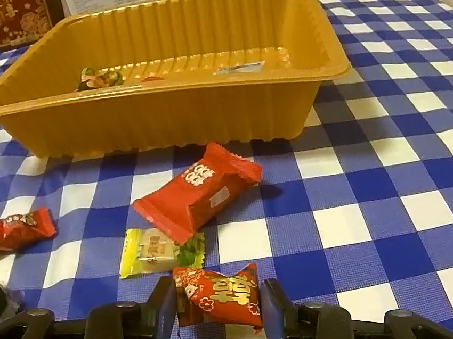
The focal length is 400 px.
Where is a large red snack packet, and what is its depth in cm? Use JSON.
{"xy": [208, 185], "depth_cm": 21.8}
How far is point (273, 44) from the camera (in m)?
0.391
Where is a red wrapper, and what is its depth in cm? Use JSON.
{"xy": [16, 231], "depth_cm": 23.7}
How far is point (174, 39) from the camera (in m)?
0.401
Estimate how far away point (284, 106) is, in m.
0.248
